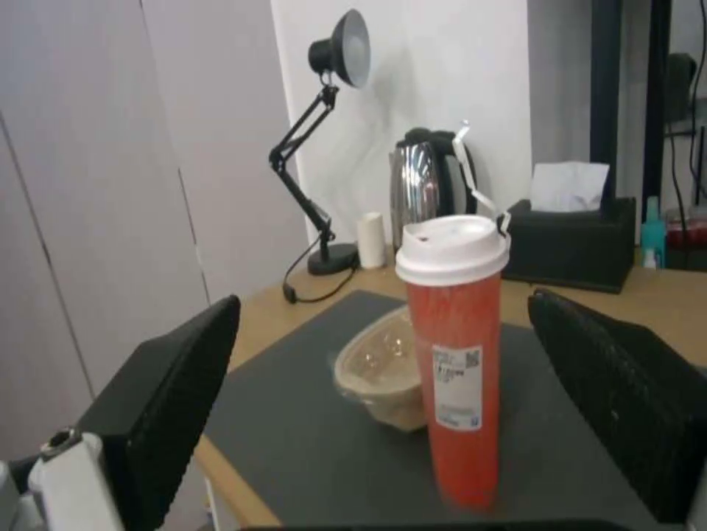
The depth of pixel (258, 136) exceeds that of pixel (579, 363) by 1.21 metres.
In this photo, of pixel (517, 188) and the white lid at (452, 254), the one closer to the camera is the white lid at (452, 254).
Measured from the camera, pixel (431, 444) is 0.33 metres away.
